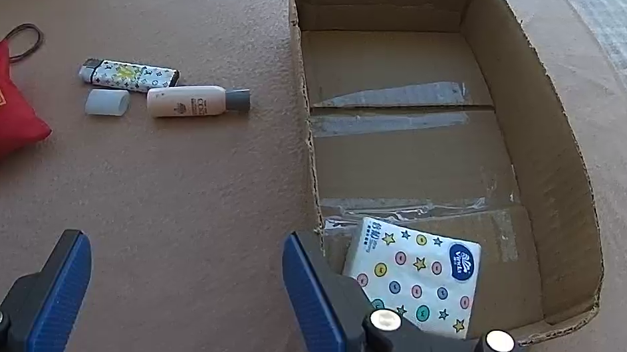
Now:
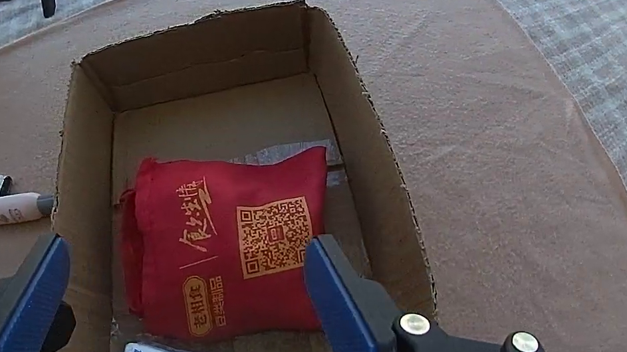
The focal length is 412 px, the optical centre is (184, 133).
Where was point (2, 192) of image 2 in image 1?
[173, 84]
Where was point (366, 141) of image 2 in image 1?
[527, 84]
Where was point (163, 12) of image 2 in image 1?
out of view
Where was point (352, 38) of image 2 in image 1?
hidden
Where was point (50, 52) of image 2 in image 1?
out of view
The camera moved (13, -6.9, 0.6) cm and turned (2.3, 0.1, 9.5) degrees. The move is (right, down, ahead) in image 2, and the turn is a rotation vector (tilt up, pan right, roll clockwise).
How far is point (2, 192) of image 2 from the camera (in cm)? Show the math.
In image 1: (173, 84)
Lens distortion: too large to triangulate
Estimated depth ≈ 30.5 cm
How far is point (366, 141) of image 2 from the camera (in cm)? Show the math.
In image 1: (527, 84)
Lens distortion: too large to triangulate
Estimated depth ≈ 20.5 cm
